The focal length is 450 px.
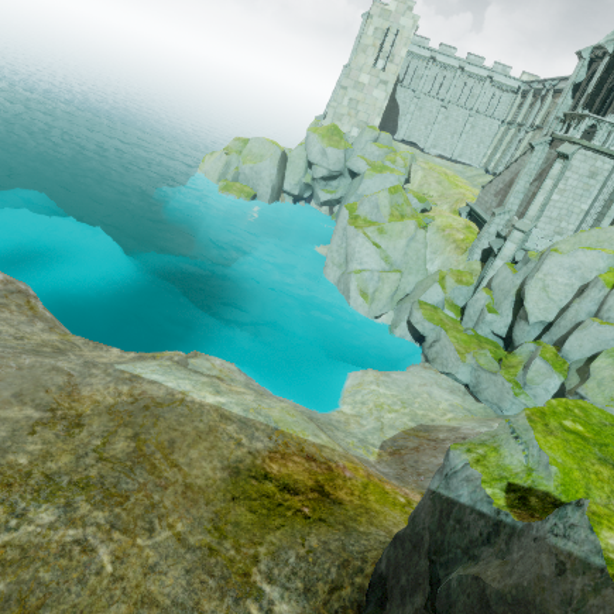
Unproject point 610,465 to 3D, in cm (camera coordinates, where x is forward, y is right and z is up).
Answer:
(611, 377, -192)

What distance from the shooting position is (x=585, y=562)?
3926 mm

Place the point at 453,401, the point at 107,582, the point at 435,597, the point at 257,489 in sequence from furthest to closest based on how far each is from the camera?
1. the point at 453,401
2. the point at 257,489
3. the point at 107,582
4. the point at 435,597

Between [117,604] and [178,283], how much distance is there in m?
24.9

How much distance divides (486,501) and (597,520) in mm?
1731

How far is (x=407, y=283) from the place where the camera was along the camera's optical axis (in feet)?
97.3

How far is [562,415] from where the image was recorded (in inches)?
271

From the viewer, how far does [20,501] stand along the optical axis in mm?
7536

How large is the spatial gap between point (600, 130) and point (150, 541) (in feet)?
90.4

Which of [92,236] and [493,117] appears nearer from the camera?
[92,236]

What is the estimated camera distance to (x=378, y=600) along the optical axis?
7.31 metres

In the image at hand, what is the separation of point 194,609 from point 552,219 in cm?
2628

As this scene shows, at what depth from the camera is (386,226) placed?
2913 cm

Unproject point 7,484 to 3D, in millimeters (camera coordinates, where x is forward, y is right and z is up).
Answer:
(7685, -5025, -2935)

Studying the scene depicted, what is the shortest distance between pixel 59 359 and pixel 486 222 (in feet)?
92.7

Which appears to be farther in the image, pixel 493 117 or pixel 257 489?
pixel 493 117

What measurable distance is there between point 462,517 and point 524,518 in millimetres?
978

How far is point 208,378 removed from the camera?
41.8ft

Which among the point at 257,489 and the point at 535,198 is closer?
the point at 257,489

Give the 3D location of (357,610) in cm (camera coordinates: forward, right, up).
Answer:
(785, 78, -478)

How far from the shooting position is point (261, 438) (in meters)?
10.8

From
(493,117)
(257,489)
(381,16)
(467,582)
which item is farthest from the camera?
(493,117)

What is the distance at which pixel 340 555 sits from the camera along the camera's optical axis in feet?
27.5
